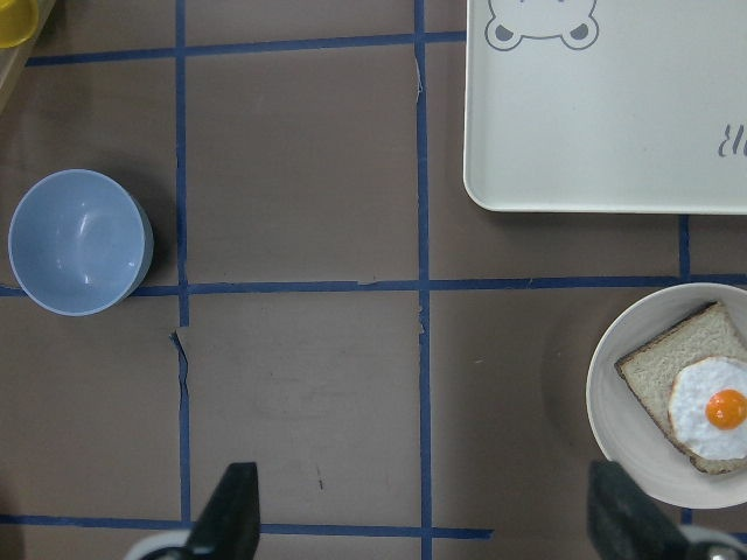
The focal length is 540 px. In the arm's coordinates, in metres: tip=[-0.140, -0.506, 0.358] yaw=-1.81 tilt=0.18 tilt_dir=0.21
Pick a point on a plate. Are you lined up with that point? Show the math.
Plate: pixel (628, 438)
Going straight down, the gripper lands at: (423, 359)
Gap right in the picture ≈ 0.188 m
Gap up in the picture ≈ -0.074 m
Picture right, in the arm's axes = (cos(yaw), sin(yaw)) = (cos(-1.81), sin(-1.81)) = (-0.237, -0.972)
Picture up, in the arm's axes = (-sin(yaw), cos(yaw)) = (0.972, -0.237)
Move = gap right × picture right + gap up × picture up = 0.188 × (-0.237, -0.972) + (-0.074) × (0.972, -0.237) = (-0.116, -0.165) m
New position = tip + move = (-0.140, -0.506) + (-0.116, -0.165) = (-0.256, -0.671) m
Distance to move = √((-0.116)² + (-0.165)²) = 0.202 m
Lined up (within 0.02 m)? 0.202 ≥ 0.02, so no
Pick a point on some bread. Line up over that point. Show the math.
Bread: pixel (706, 333)
Going straight down, the gripper lands at: (423, 359)
Gap right in the picture ≈ 0.252 m
Gap up in the picture ≈ 0.023 m
Picture right, in the arm's axes = (cos(yaw), sin(yaw)) = (cos(-1.81), sin(-1.81)) = (-0.237, -0.972)
Picture up, in the arm's axes = (-sin(yaw), cos(yaw)) = (0.972, -0.237)
Move = gap right × picture right + gap up × picture up = 0.252 × (-0.237, -0.972) + 0.023 × (0.972, -0.237) = (-0.037, -0.250) m
New position = tip + move = (-0.140, -0.506) + (-0.037, -0.250) = (-0.177, -0.756) m
Distance to move = √((-0.037)² + (-0.250)²) = 0.253 m
Lined up before the move (within 0.02 m)? 0.253 ≥ 0.02, so no
